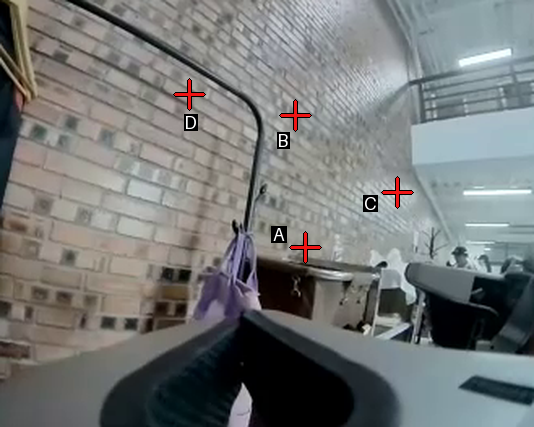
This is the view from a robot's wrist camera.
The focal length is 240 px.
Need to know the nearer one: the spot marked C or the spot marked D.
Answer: spot marked D
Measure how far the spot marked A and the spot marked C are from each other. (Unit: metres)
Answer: 1.94
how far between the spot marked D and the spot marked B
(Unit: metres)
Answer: 0.67
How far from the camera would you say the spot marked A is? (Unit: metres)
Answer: 1.39
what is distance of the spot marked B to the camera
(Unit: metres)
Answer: 1.30
